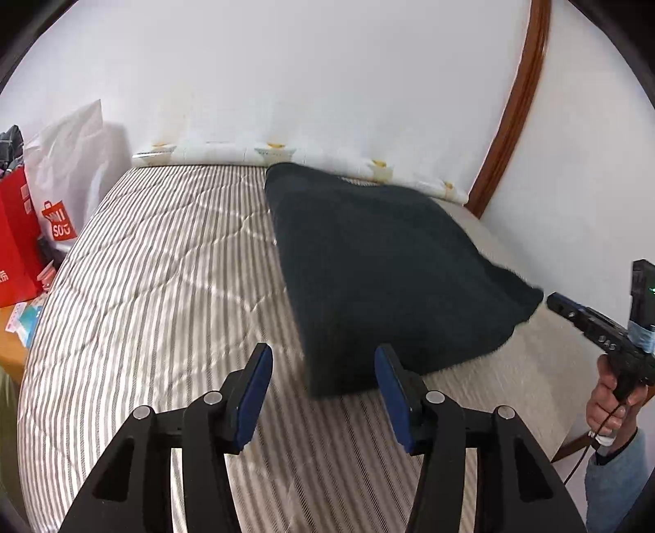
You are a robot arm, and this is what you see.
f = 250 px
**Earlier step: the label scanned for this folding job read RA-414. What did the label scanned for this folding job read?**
The label read RA-414.

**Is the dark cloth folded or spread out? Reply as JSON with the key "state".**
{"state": "folded"}

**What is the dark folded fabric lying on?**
A striped, quilted bed surface

**camera to the striped mattress at (164, 286) distance pls
Use centimeters. Return JSON.**
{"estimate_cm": 21.4}

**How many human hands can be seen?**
One hand

